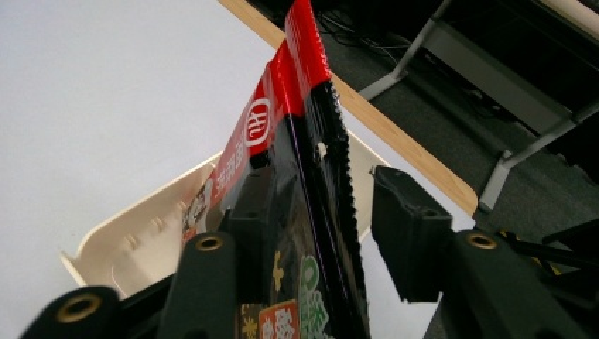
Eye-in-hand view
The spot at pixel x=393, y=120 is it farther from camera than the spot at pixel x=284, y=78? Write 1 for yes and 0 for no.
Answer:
1
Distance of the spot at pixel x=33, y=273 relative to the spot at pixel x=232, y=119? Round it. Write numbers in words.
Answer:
Twenty-four centimetres.
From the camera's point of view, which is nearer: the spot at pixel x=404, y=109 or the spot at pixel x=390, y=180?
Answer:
The spot at pixel x=390, y=180.
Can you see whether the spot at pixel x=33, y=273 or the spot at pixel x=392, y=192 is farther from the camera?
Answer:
The spot at pixel x=33, y=273.
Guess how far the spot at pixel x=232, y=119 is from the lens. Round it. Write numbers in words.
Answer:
Thirty-eight centimetres.
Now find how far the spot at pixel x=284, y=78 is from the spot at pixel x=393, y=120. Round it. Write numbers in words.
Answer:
One hundred fifty-six centimetres.
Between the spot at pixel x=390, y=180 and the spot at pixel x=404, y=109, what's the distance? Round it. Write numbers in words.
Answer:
One hundred seventy-one centimetres.
